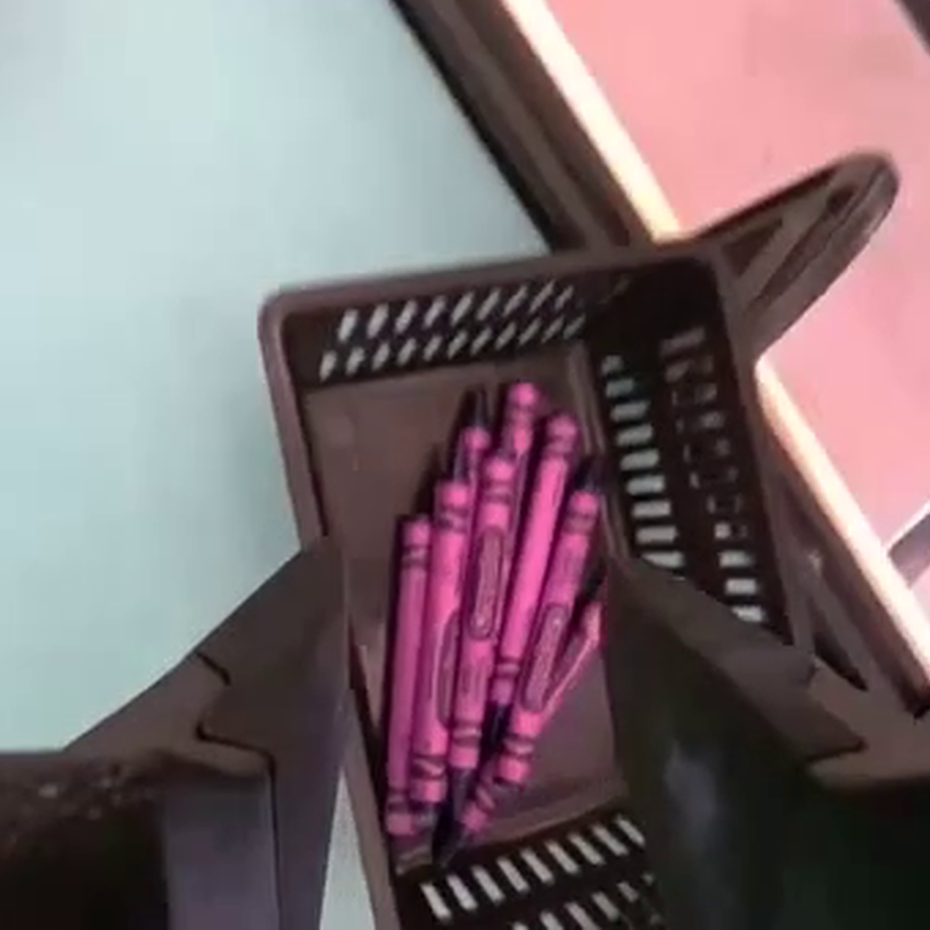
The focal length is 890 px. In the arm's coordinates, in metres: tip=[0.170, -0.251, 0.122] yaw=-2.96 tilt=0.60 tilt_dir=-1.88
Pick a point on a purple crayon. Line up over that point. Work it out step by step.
Purple crayon: pixel (433, 687)
Spot straight below the gripper: (285, 592)
Error right in the picture ≈ 0.034 m
Error up in the picture ≈ -0.024 m
Picture right, in the arm's axes = (cos(yaw), sin(yaw)) = (cos(-2.96), sin(-2.96)) = (-0.984, -0.181)
Picture up, in the arm's axes = (-sin(yaw), cos(yaw)) = (0.181, -0.984)
Move = error right × picture right + error up × picture up = 0.034 × (-0.984, -0.181) + (-0.024) × (0.181, -0.984) = (-0.038, 0.017) m
New position = tip + move = (0.170, -0.251) + (-0.038, 0.017) = (0.132, -0.234) m
Length of the move = √((-0.038)² + 0.017²) = 0.042 m
Lined up before moving (within 0.02 m)? 0.042 ≥ 0.02, so no
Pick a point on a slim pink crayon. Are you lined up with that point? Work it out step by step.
Slim pink crayon: pixel (562, 428)
Spot straight below the gripper: (285, 592)
Error right in the picture ≈ 0.070 m
Error up in the picture ≈ 0.044 m
Picture right, in the arm's axes = (cos(yaw), sin(yaw)) = (cos(-2.96), sin(-2.96)) = (-0.984, -0.181)
Picture up, in the arm's axes = (-sin(yaw), cos(yaw)) = (0.181, -0.984)
Move = error right × picture right + error up × picture up = 0.070 × (-0.984, -0.181) + 0.044 × (0.181, -0.984) = (-0.061, -0.056) m
New position = tip + move = (0.170, -0.251) + (-0.061, -0.056) = (0.109, -0.307) m
Length of the move = √((-0.061)² + (-0.056)²) = 0.083 m
Lined up (within 0.02 m)? 0.083 ≥ 0.02, so no
